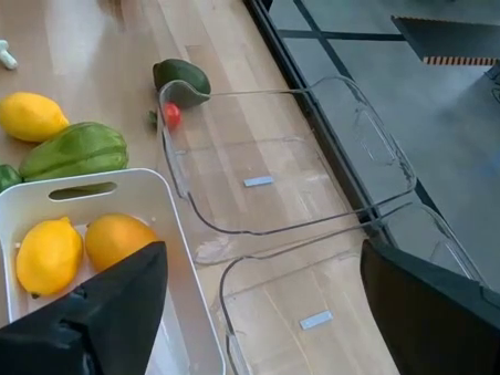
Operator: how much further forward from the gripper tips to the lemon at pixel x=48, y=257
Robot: 16.0 cm
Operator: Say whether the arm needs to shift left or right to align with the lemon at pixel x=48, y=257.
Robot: left
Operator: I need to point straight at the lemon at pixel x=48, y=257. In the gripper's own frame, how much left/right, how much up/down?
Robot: left: 15.6 cm; down: 9.0 cm
